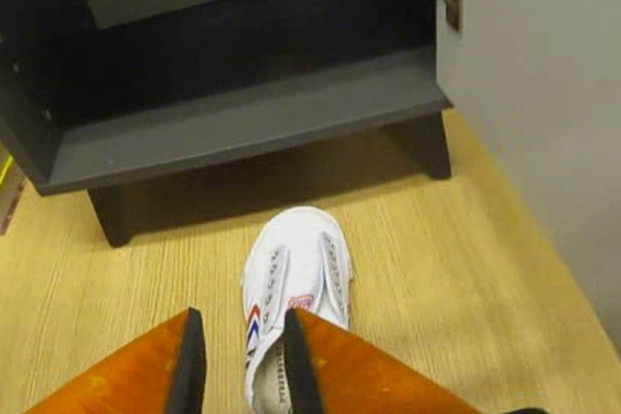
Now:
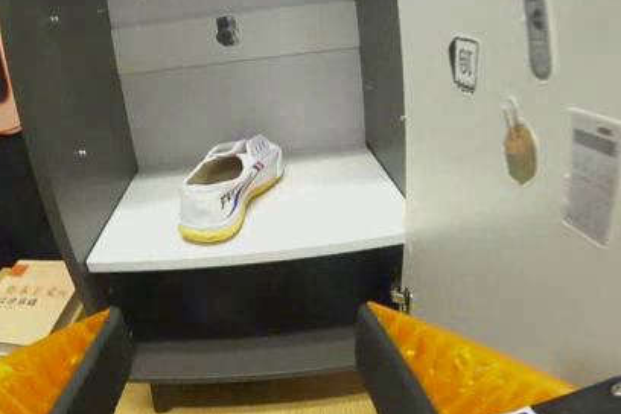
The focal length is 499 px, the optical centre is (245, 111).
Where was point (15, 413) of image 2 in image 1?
on the gripper
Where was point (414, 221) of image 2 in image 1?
out of view
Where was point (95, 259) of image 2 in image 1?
out of view
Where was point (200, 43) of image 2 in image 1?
out of view
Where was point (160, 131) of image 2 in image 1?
out of view
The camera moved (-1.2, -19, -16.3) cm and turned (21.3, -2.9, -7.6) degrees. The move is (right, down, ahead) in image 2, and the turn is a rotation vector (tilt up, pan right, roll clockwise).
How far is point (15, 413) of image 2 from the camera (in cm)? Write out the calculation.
In image 1: it moves with the camera, so can't triangulate
Depth: about 8.2 cm
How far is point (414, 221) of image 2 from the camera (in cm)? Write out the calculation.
In image 1: out of view, so can't triangulate
Depth: about 43.3 cm
